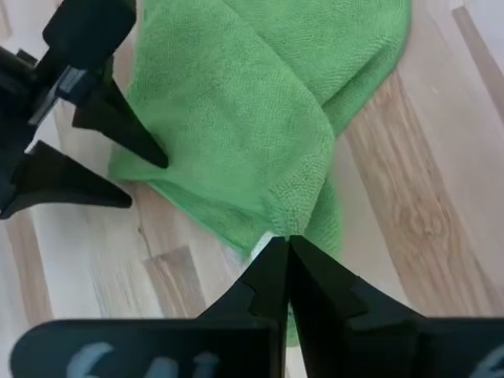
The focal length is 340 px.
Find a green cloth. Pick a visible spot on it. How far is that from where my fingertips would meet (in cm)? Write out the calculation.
Where the fingertips would meet: at (285, 252), depth ≈ 11.0 cm
Green cloth: at (261, 71), depth ≈ 24.5 cm
Forward = object depth − fingertip depth = 24.5 − 11.0 = 13.5 cm
Right of the fingertips ≈ -0.4 cm
Down from the fingertips ≈ -10.7 cm
Straight-line distance = √(forward² + right² + down²) = √(13.5² + (-0.4)² + (-10.7)²) = 17.2 cm
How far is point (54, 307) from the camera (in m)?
0.273
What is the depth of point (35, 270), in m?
0.281
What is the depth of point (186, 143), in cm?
25.0
